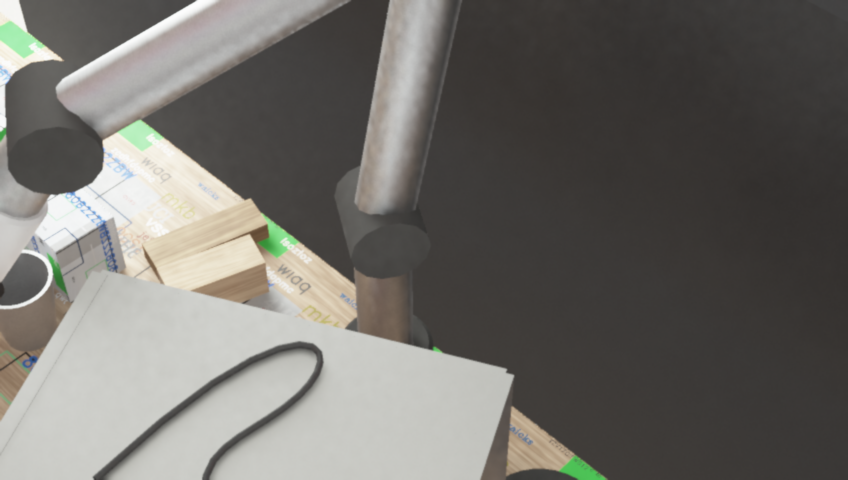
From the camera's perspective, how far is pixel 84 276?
1326mm

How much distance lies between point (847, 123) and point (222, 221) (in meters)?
0.634

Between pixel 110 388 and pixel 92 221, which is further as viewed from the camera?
pixel 92 221

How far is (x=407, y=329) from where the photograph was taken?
1.220 m

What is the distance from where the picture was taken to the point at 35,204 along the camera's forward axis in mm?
1002

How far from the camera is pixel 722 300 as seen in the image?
3.942ft

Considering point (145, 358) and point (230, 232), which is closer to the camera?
point (145, 358)

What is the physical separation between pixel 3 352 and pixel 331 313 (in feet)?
1.001

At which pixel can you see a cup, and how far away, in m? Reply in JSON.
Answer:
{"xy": [32, 315], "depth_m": 1.253}

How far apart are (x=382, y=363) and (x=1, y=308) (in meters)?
0.494

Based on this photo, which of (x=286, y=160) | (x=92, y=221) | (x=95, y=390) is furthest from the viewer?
(x=286, y=160)

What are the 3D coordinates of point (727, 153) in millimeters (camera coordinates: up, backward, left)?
(68, -1094, -237)

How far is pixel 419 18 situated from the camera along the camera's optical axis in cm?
96.0

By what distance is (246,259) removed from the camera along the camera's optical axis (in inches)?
51.71

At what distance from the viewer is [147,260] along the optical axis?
1.366 metres

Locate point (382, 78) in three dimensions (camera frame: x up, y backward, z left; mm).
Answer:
(117, -1013, 30)

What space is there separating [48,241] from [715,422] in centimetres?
64.2

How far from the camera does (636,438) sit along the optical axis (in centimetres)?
142.9
